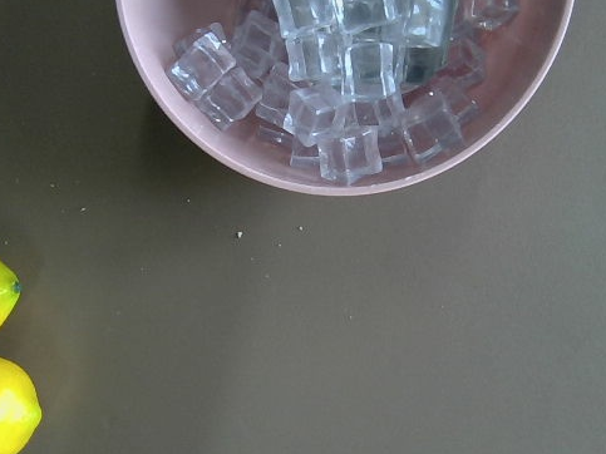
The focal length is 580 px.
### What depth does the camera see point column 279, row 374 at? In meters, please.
Looks like 0.357 m.

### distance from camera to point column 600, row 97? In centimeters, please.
Looks like 34.3 cm.

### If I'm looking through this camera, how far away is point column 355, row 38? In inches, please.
It's about 10.3 in away.

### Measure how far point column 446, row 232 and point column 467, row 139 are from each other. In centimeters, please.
About 9.7 cm apart.

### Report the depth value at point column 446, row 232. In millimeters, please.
Looks like 350 mm.

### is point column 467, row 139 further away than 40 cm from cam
No.

